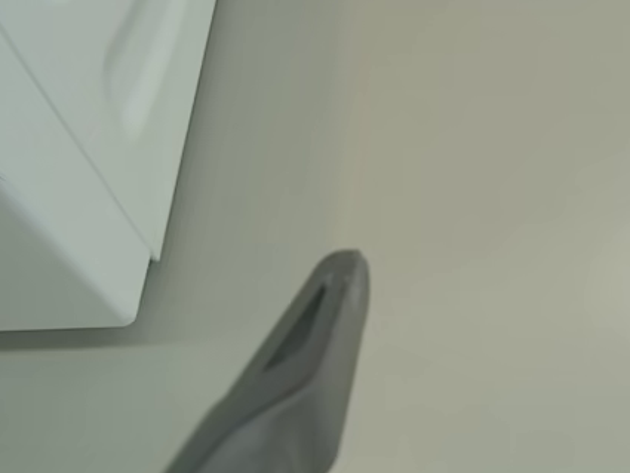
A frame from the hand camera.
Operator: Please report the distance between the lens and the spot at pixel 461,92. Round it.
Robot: roughly 51cm
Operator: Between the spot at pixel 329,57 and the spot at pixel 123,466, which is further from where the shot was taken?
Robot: the spot at pixel 329,57
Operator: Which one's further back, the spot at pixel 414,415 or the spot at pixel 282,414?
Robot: the spot at pixel 414,415
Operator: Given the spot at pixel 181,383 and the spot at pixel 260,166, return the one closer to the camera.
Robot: the spot at pixel 181,383
